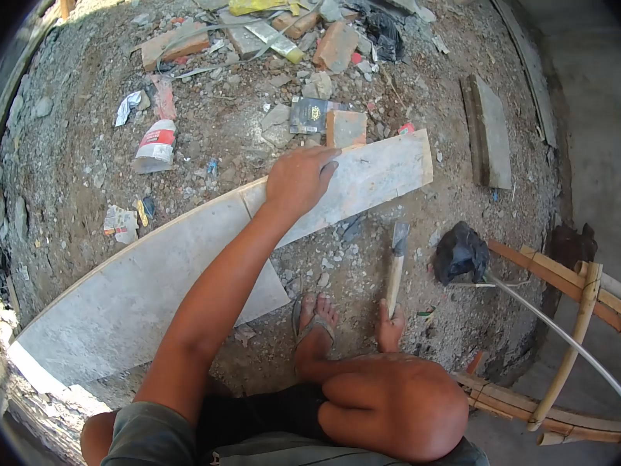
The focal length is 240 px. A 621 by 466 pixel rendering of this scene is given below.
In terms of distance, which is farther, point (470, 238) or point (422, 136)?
point (470, 238)

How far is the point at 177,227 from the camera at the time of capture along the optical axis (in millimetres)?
363

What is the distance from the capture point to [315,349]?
0.49 m

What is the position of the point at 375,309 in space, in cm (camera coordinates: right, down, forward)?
(17.1, 20.3, 59.8)

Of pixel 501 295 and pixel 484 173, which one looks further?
pixel 501 295

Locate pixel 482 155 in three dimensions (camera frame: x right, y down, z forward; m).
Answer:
(0.572, -0.262, 0.617)

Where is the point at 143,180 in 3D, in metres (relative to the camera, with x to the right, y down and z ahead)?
(-0.359, -0.112, 0.412)

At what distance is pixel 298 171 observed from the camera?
35.2 cm

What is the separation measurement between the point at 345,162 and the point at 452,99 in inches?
22.25

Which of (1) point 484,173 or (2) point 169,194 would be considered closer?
(2) point 169,194

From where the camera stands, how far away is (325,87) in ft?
1.46

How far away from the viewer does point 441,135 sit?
23.68 inches

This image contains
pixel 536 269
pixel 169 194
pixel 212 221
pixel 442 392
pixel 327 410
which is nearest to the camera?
pixel 442 392

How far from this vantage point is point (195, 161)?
0.44 metres

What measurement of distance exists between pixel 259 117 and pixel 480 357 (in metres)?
1.24

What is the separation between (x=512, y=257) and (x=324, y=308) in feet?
2.26

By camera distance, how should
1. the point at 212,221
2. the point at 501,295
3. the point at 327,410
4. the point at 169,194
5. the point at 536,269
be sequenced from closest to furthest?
the point at 327,410 → the point at 212,221 → the point at 169,194 → the point at 536,269 → the point at 501,295

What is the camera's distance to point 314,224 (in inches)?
17.39

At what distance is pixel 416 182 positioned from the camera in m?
0.48

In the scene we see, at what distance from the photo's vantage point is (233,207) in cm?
38.1

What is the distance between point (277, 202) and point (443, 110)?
0.62 metres

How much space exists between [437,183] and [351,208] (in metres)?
0.33

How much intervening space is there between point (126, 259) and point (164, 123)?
0.904 ft
